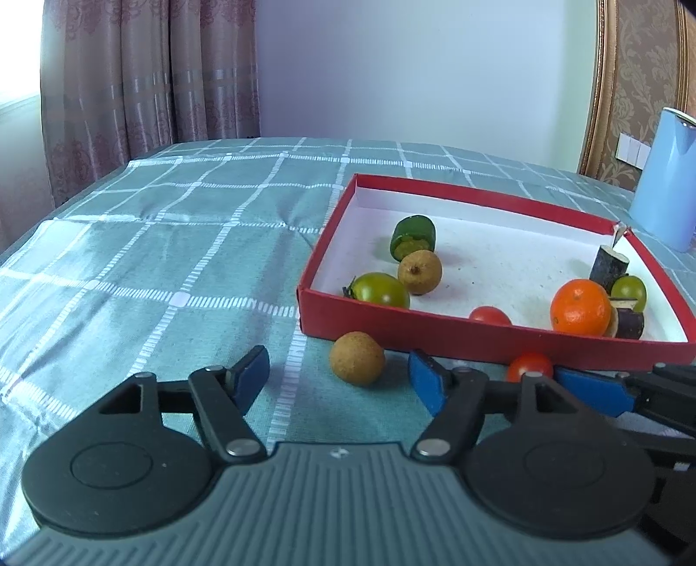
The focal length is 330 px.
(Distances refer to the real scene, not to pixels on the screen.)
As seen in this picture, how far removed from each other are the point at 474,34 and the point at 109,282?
1.152 metres

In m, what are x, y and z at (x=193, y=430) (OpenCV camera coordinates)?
(-0.065, 0.069, 0.123)

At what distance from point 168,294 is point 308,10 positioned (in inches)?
46.74

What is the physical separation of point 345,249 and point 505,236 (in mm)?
159

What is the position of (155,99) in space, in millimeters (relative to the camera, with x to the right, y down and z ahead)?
(-501, -481, 687)

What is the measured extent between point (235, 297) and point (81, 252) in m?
0.196

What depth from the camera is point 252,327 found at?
18.4 centimetres

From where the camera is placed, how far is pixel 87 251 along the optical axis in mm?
247

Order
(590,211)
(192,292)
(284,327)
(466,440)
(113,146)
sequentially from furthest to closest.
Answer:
(113,146) > (590,211) > (192,292) > (284,327) > (466,440)

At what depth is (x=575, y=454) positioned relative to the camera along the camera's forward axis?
0.046 meters

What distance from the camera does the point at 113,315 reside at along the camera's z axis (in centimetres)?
18.3

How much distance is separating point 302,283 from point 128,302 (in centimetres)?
13.5

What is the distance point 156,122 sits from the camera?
2.354 feet

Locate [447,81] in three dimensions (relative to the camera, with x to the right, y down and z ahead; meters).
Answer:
(0.361, -0.648, 0.900)

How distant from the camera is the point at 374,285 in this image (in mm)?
171

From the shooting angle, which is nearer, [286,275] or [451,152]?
[286,275]

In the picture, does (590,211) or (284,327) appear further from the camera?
(590,211)

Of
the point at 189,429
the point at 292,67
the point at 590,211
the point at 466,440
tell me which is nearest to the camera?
the point at 466,440

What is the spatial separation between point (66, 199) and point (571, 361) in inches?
35.61

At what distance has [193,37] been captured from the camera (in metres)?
0.703

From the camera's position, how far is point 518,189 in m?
0.410

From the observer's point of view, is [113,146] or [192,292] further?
[113,146]

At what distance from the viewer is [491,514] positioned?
0.040m
